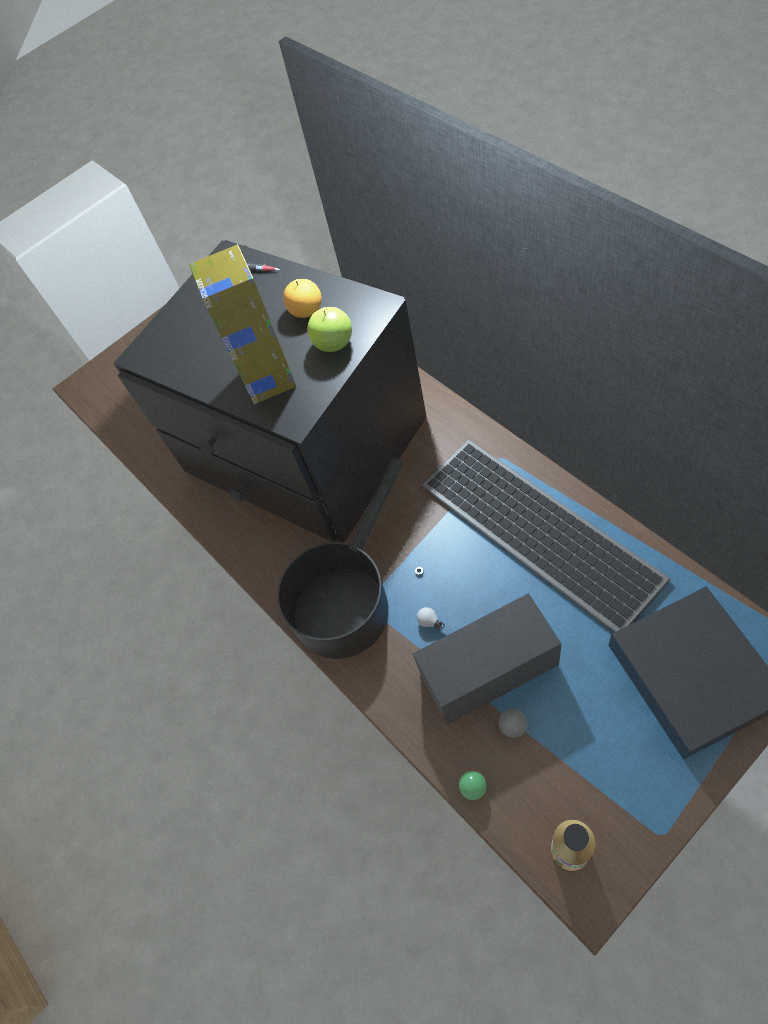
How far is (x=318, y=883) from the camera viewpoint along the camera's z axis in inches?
77.01

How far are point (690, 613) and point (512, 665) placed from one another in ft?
0.946

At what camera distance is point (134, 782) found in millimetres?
2159

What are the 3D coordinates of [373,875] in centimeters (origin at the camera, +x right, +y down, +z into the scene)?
(-2.7, 91.8, 194.5)

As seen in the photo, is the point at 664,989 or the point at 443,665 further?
the point at 664,989

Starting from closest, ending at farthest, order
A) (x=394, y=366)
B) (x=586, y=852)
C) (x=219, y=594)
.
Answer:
(x=586, y=852) < (x=394, y=366) < (x=219, y=594)

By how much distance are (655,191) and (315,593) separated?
8.069 feet

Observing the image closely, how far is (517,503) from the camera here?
4.411 ft

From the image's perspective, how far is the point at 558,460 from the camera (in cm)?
191.1

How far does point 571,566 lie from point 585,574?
26mm

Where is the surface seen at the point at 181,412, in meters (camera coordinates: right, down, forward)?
(-0.324, -0.159, 1.232)

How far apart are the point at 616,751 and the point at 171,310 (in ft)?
3.258

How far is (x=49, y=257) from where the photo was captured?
165.2cm

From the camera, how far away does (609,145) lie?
316.3 centimetres

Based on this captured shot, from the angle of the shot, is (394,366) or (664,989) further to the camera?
(664,989)

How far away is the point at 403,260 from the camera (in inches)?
71.28

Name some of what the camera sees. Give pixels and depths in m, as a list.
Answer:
- bottle (572,845): 0.939 m

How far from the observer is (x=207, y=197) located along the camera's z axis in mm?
3407
